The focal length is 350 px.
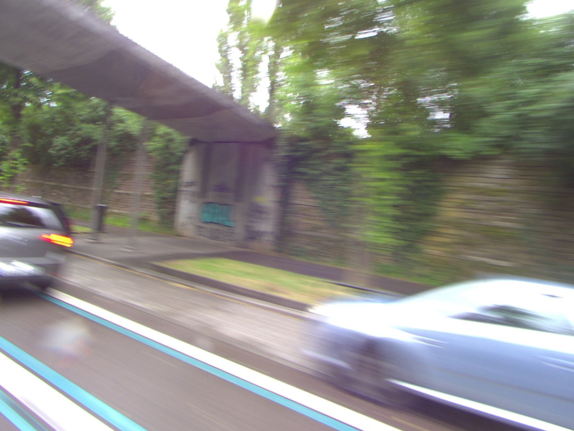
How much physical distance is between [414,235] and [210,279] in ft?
23.7

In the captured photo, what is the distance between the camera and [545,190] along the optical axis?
1046cm

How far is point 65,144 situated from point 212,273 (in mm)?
17561

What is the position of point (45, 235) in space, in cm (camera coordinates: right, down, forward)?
(-341, 26, 485)

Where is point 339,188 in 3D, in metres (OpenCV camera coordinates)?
(1.94, -0.96, 13.39)

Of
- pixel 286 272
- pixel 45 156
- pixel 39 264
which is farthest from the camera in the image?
pixel 45 156

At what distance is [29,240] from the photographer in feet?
15.3

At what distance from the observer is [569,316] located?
3.14 meters

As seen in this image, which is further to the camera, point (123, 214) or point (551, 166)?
point (123, 214)

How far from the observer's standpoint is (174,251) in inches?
459

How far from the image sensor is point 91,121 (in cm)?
2043

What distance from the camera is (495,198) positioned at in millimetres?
10958

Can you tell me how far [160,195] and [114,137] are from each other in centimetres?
606

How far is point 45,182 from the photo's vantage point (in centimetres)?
2429

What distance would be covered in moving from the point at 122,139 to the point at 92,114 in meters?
2.28

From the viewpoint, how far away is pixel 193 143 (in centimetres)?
1666

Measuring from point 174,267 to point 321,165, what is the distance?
23.8 feet

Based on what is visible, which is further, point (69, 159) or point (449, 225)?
point (69, 159)

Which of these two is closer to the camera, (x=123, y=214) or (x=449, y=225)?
(x=449, y=225)

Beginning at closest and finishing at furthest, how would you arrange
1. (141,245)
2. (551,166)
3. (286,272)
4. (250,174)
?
(286,272) → (551,166) → (141,245) → (250,174)

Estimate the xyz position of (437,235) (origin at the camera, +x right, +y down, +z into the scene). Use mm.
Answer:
(4802, 629, 11556)

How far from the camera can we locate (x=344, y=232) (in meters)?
13.0

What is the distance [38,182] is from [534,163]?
94.0 ft
